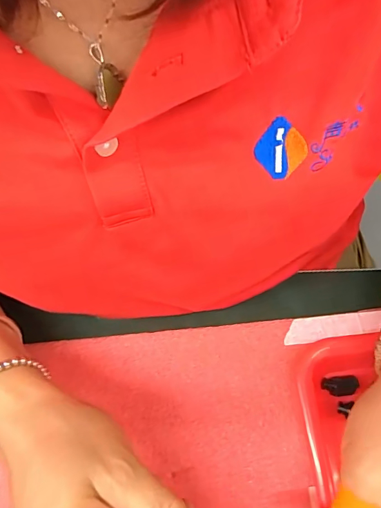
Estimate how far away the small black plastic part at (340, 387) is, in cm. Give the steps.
Opposite edges: (320, 387), (359, 384)
Physical size ≈ 2.7 cm
Apparent size = √((359 - 320)² + (387 - 384)²) = 39 px
Focal length ≈ 400 px
Depth = focal length × physical size / apparent size = 400 × 2.7 / 39 = 27.7 cm
